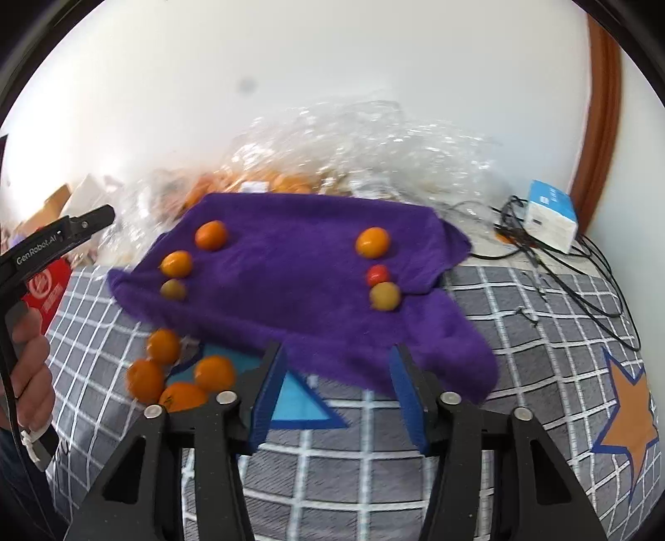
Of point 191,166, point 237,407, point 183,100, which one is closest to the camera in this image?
point 237,407

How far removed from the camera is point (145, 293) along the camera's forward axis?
0.675ft

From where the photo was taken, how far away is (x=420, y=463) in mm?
136

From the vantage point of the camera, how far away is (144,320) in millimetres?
221

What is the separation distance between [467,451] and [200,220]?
0.375 metres

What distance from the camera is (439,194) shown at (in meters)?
0.350

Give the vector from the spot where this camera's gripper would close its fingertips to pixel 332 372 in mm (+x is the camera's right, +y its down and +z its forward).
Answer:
(-5, 28, 50)

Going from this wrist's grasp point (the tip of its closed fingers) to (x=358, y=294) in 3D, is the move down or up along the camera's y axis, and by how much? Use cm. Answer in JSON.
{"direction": "up", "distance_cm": 2.6}

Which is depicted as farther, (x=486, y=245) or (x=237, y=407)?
(x=486, y=245)

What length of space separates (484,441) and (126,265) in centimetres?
43.6

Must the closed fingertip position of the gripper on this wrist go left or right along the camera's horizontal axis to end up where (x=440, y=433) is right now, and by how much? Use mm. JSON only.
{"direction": "right", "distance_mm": 30}

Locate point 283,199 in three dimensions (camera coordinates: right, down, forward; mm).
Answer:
(-73, -113, 327)

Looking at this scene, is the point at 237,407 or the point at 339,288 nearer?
the point at 237,407

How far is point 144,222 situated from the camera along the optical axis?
321 millimetres

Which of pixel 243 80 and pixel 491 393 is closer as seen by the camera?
pixel 491 393

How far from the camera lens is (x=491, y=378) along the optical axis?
15.1cm

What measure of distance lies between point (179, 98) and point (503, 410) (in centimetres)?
67.3

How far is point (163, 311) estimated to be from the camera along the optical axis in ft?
0.655

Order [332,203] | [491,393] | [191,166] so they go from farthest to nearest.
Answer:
[191,166]
[332,203]
[491,393]

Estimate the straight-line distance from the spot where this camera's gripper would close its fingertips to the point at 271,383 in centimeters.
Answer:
5.1

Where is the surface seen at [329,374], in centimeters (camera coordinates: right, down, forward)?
(-0.6, 6.7, 18.2)

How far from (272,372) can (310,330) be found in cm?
12.8

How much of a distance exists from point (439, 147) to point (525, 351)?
0.958 feet

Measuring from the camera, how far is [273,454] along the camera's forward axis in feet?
0.480

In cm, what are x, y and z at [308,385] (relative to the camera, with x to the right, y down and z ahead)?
(-2.2, 7.8, 18.5)

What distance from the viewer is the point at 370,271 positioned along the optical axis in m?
0.236

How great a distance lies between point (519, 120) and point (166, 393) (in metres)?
0.610
